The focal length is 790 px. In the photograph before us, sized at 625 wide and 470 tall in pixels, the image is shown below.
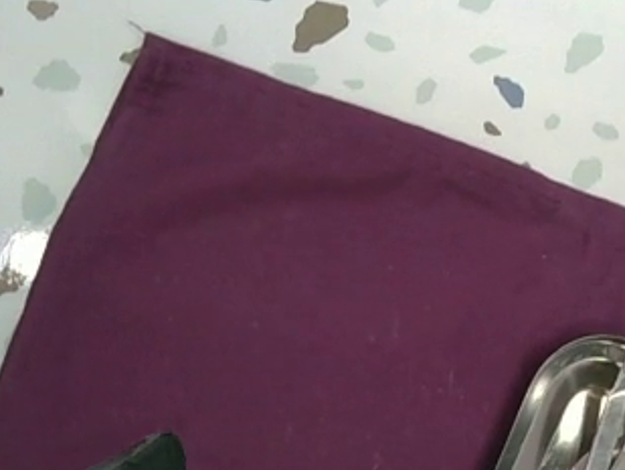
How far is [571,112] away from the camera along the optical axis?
0.32 metres

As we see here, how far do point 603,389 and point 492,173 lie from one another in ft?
0.33

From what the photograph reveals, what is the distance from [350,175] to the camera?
0.32 meters

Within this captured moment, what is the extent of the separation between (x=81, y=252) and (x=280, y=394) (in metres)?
0.09

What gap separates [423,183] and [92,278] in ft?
0.42

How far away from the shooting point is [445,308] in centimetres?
31.0

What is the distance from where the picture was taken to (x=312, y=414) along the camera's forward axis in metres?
0.30

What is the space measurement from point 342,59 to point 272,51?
1.07 inches

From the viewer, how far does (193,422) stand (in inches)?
11.92

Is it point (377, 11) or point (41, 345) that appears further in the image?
point (377, 11)

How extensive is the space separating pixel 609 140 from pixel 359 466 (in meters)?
0.17

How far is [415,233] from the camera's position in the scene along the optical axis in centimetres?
31.3

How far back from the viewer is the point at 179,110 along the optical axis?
1.034ft

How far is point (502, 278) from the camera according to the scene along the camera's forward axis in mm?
312

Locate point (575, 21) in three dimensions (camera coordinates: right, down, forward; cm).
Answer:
(11.1, -9.1, 32.8)

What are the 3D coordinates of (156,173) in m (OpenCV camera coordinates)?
(-0.056, -0.022, 0.312)

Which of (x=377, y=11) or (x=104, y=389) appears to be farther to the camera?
(x=377, y=11)

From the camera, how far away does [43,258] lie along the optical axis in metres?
0.31

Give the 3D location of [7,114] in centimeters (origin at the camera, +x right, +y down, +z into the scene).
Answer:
(-10.8, -4.2, 31.3)

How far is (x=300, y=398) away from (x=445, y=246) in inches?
3.25
